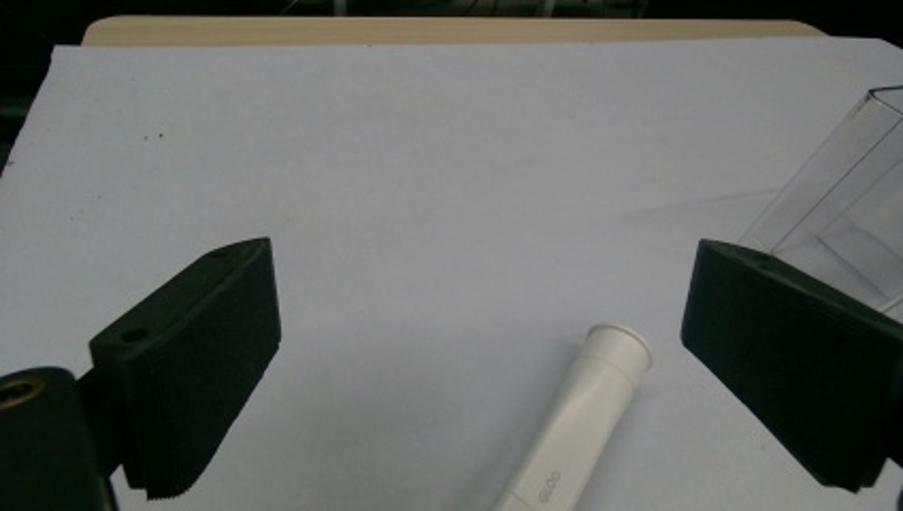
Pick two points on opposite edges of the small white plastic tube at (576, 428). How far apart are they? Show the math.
Real size ≈ 2.0 cm
Edge pixels: (552, 415), (605, 443)
Apparent size = sqrt((605 - 552)^2 + (443 - 415)^2) = 60 px
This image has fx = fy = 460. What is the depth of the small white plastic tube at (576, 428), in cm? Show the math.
Depth = focal length * real size / apparent size = 460 * 2.0 / 60 = 15.3 cm
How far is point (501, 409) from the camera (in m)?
0.179
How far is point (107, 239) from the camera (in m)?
0.206
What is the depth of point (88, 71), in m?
0.284
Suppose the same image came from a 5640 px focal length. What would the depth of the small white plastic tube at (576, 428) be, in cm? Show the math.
Depth = focal length * real size / apparent size = 5640 * 2.0 / 60 = 188.0 cm
